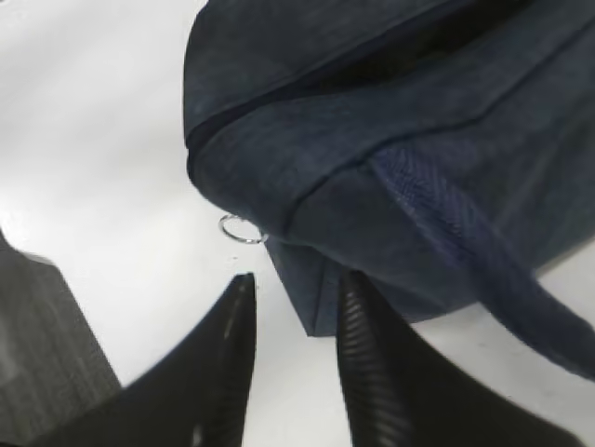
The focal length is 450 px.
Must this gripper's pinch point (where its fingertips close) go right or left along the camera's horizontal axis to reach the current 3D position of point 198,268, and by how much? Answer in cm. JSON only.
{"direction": "left", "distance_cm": 7.2}

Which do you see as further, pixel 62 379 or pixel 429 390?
pixel 62 379

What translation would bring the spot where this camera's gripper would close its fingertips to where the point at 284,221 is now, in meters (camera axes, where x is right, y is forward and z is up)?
(-0.004, 0.038, 0.020)

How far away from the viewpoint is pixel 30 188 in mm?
409

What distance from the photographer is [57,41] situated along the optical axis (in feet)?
1.775

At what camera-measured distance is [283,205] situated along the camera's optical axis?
0.156m

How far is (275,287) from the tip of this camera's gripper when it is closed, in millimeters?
190

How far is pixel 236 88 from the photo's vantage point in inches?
7.31

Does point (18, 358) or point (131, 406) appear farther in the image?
point (18, 358)

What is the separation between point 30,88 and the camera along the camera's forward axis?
1.633 ft

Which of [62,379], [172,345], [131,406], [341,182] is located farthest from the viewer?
[62,379]

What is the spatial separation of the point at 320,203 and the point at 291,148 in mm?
23

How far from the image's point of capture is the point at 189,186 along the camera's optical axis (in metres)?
0.376

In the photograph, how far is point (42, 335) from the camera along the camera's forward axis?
1.257m

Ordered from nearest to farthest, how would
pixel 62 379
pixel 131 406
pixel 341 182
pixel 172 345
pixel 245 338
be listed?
pixel 131 406
pixel 245 338
pixel 341 182
pixel 172 345
pixel 62 379

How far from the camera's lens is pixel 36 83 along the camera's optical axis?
50.1 cm

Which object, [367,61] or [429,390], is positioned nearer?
[429,390]

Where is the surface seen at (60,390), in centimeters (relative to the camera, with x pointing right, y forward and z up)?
(-60.1, 115.9, -46.3)

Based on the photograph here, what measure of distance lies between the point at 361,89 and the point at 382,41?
21 millimetres

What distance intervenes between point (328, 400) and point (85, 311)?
184 mm

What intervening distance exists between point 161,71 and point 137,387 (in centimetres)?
44.9

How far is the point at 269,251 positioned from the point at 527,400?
0.172m

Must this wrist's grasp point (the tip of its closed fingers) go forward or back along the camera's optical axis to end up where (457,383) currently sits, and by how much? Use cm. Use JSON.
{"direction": "back", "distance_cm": 5.0}

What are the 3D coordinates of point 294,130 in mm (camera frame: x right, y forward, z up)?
(-2, 166, 27)

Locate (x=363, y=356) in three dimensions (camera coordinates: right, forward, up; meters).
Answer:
(0.012, 0.089, -0.029)

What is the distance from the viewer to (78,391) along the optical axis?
115.2cm
